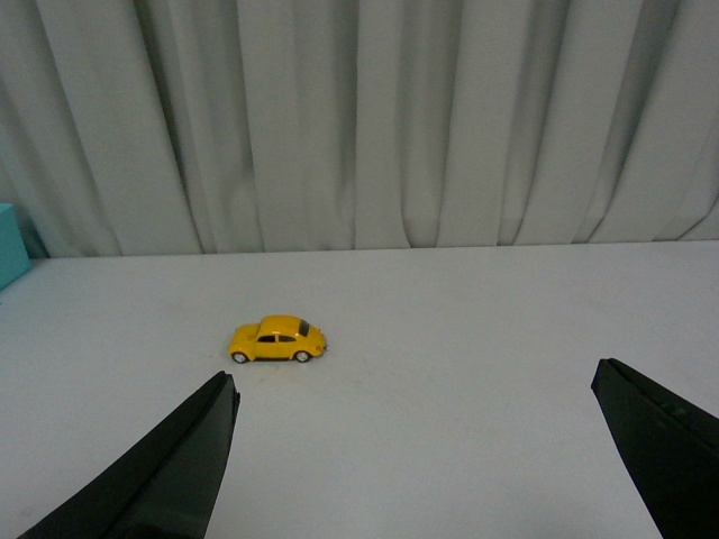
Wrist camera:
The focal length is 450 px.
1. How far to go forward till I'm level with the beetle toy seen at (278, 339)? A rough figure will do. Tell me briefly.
Close to 28 cm.
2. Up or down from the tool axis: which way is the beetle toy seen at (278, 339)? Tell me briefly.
The gripper should go down.
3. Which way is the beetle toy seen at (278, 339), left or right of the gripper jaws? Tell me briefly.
Going by the photo, left.
